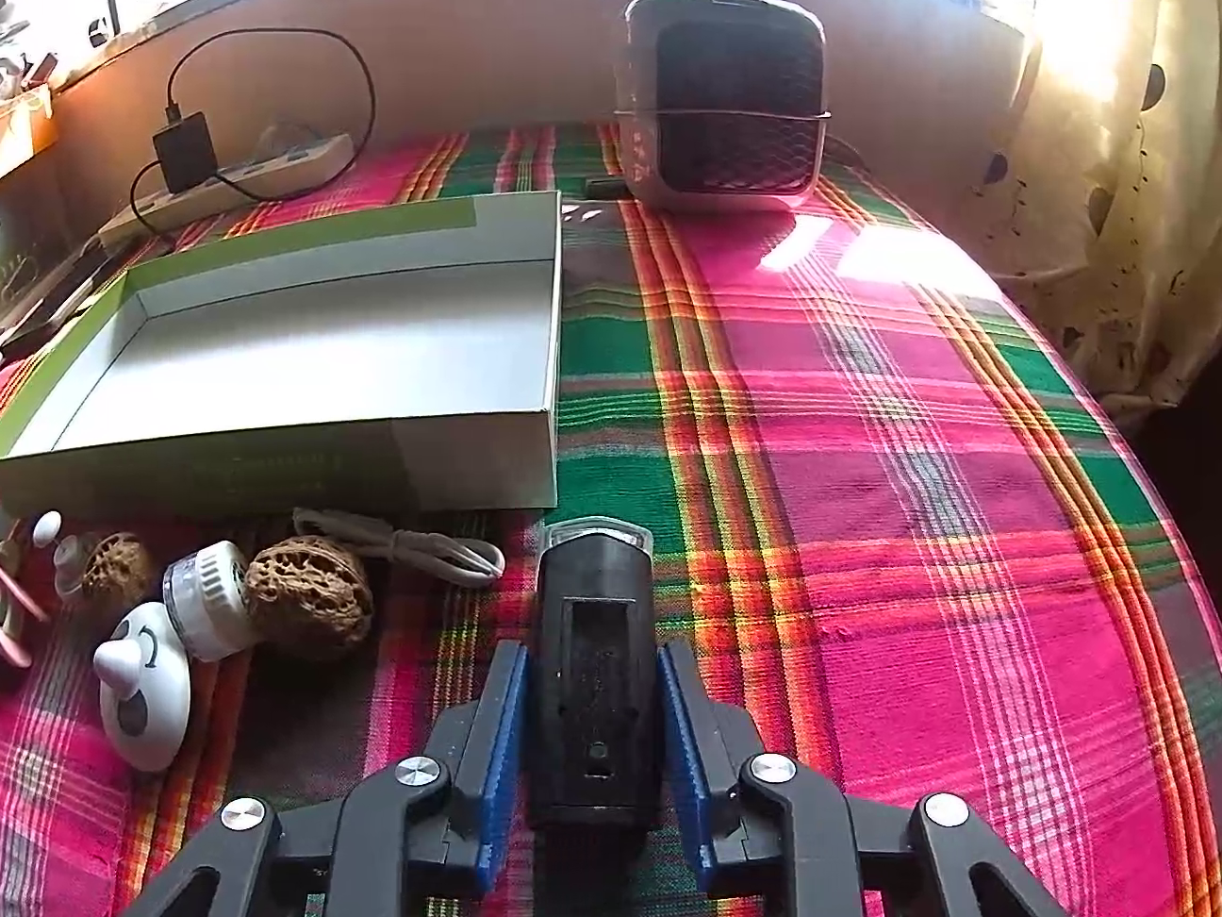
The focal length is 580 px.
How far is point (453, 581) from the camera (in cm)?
13.8
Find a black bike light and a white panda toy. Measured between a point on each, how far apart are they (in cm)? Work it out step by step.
Black bike light: at (591, 684), depth ≈ 10.7 cm
White panda toy: at (143, 684), depth ≈ 10.1 cm
Offset in the image plane ≈ 10.3 cm
Depth offset = 10.7 - 10.1 = 0.6 cm
Distance = √(offset in the image plane² + depth offset²) = √(10.3² + 0.6²) = 10.3 cm
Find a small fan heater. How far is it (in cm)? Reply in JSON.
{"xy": [728, 104], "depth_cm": 23.3}
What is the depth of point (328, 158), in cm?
35.8
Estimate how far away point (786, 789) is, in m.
0.07
